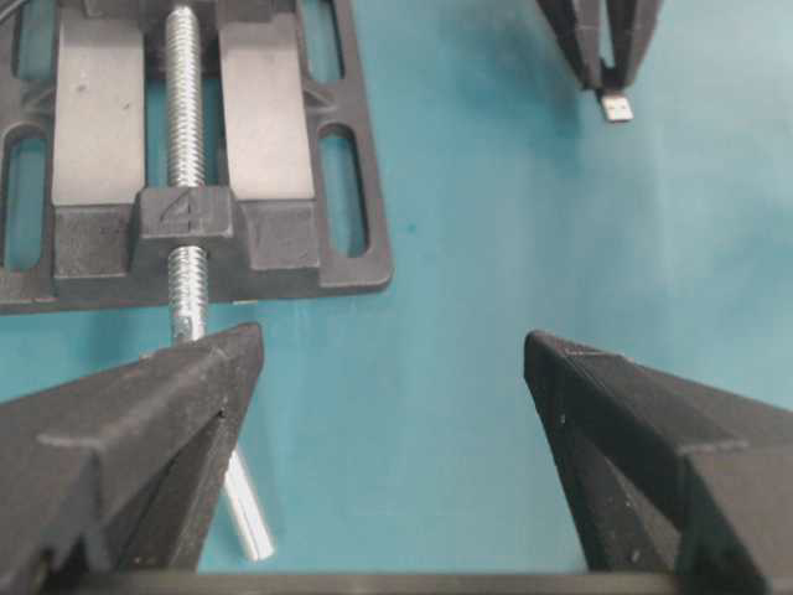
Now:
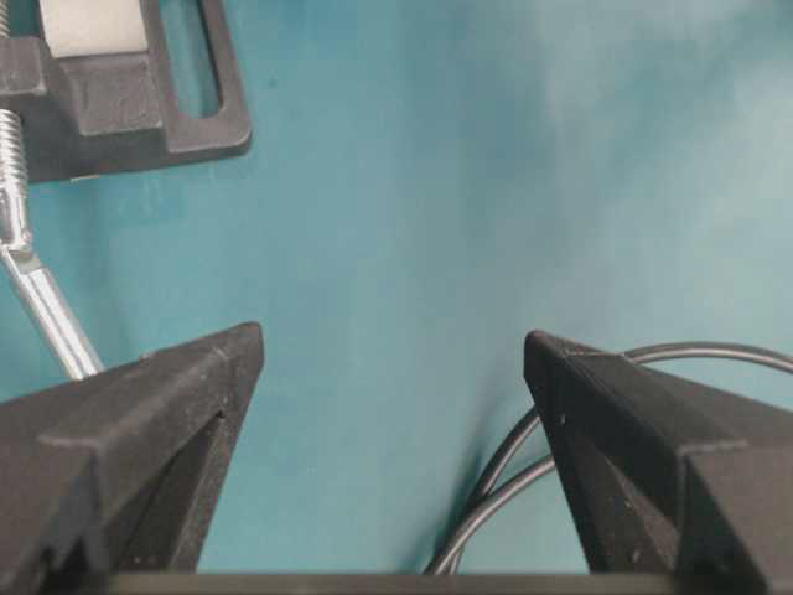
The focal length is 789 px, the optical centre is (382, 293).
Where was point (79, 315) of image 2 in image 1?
hidden
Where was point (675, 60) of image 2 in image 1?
[784, 230]
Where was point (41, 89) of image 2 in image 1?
[229, 233]
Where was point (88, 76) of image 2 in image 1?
[262, 217]
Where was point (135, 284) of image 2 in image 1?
[280, 402]
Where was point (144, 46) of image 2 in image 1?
[311, 194]
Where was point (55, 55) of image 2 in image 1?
[236, 198]
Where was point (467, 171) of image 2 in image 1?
[583, 322]
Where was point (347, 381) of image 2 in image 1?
[461, 511]
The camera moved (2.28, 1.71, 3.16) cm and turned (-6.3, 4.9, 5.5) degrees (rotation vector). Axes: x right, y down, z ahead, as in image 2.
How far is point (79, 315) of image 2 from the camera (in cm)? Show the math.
In image 1: hidden, so can't triangulate
Depth by eye ≈ 27.0 cm
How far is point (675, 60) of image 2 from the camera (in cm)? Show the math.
In image 1: (784, 230)
Lens distortion: small
Without the rotation = (784, 230) rotated by (6.3, -4.9, -5.5) degrees = (697, 111)
Disparity in y = 111 - 60 = 51 px
Pixels from centre = 111 - 293 = -182 px
Depth = (focal length * move down - pixels from centre * move ahead) / disparity = (789 * 1.71 - (-182) * 3.16) / 51 = (1349.19 - (-575.12)) / 51 = 1924.31 / 51 = 37.7 cm
